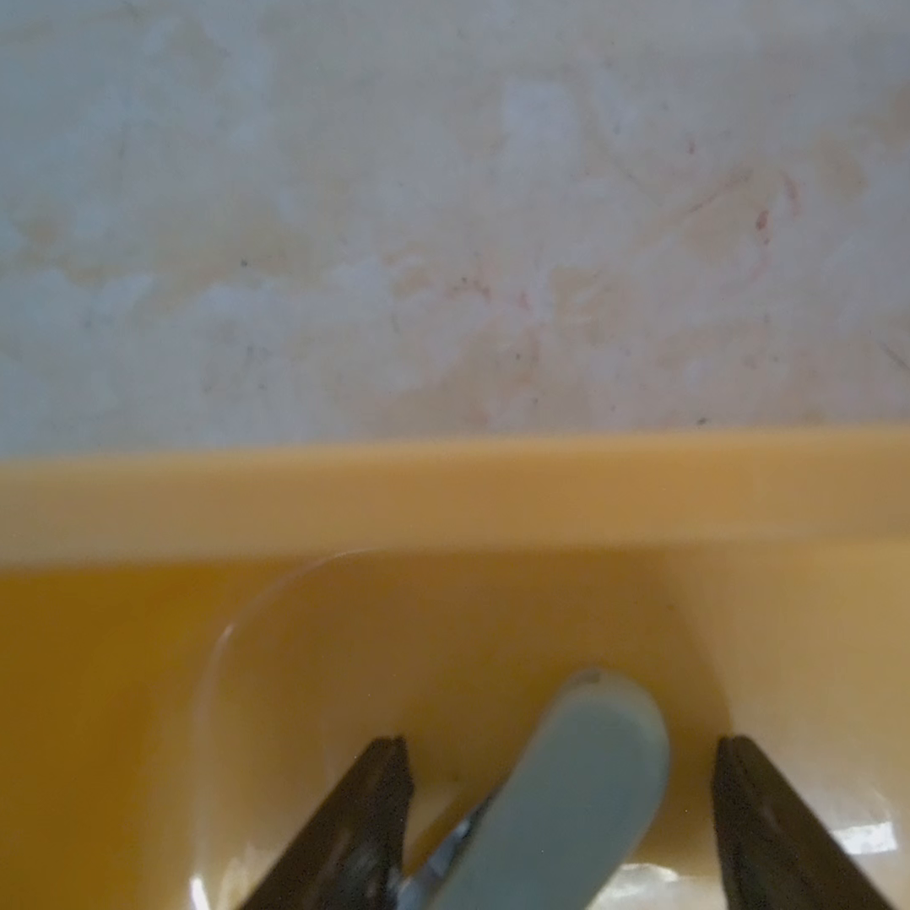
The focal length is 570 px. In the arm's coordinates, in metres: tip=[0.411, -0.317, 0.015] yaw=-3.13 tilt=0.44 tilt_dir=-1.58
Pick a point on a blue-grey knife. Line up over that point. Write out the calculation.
Blue-grey knife: at (580, 810)
Where the gripper would land: (534, 739)
Gap right in the image ≈ 0.006 m
Gap up in the image ≈ -0.001 m
Image right, in the arm's axes = (cos(yaw), sin(yaw)) = (cos(-3.13), sin(-3.13)) = (-1.000, -0.012)
Image up, in the arm's axes = (-sin(yaw), cos(yaw)) = (0.012, -1.000)
Move = gap right × image right + gap up × image up = 0.006 × (-1.000, -0.012) + (-0.001) × (0.012, -1.000) = (-0.006, 0.001) m
Goal = tip + move = (0.411, -0.317) + (-0.006, 0.001) = (0.405, -0.316) m
Distance to move = √((-0.006)² + 0.001²) = 0.006 m
Lined up to begin with (within 0.02 m)? 0.006 < 0.02, so yes
